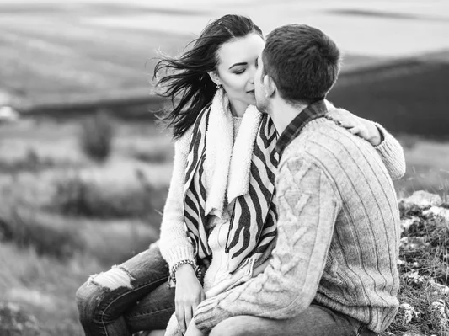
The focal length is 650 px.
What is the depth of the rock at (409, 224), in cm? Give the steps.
Endpoints: (401, 227), (420, 219)
True span ~ 12.3 cm
Span in the image = sqrt((420 - 401)**2 + (227 - 219)**2) = 21 px
Distance = focal length * true span / span in the image = 650 * 12.3 / 21 = 380.7 cm
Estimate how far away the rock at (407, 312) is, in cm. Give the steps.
Endpoints: (400, 304), (418, 318)
True span ~ 10.5 cm
Span in the image = sqrt((418 - 400)**2 + (318 - 304)**2) = 23 px
Distance = focal length * true span / span in the image = 650 * 10.5 / 23 = 296.7 cm
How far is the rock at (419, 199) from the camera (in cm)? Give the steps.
Endpoints: (400, 199), (442, 199)
True span ~ 25.6 cm
Span in the image = 442 - 400 = 42 px
Distance = focal length * true span / span in the image = 650 * 25.6 / 42 = 396.2 cm
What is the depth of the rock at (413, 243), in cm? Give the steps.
Endpoints: (400, 243), (427, 243)
True span ~ 15.1 cm
Span in the image = 427 - 400 = 27 px
Distance = focal length * true span / span in the image = 650 * 15.1 / 27 = 363.5 cm
